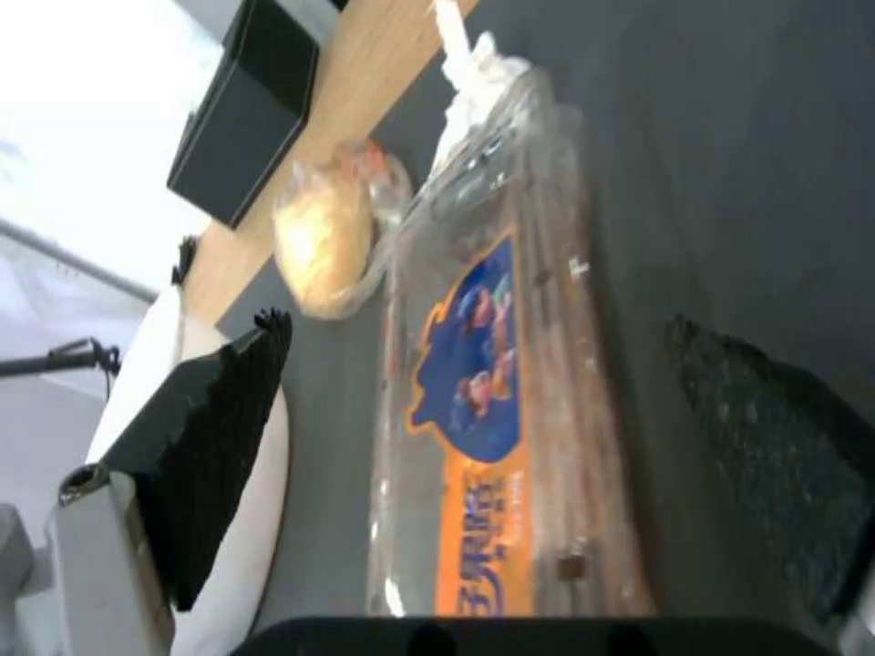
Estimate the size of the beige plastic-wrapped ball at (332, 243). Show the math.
Physical size ≈ 6.5 cm
Edge pixels: (274, 245), (371, 243)
Apparent size = √((371 - 274)² + (245 - 243)²) = 97 px
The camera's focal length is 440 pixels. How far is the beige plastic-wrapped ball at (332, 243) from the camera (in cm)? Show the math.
Distance from the camera = focal length × physical size / apparent size = 440 × 6.5 / 97 = 29.5 cm
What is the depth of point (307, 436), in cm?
29.0
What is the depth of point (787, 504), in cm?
8.0
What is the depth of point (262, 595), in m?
0.275
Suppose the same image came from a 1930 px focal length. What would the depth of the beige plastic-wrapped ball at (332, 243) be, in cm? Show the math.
Distance from the camera = focal length × physical size / apparent size = 1930 × 6.5 / 97 = 129.3 cm
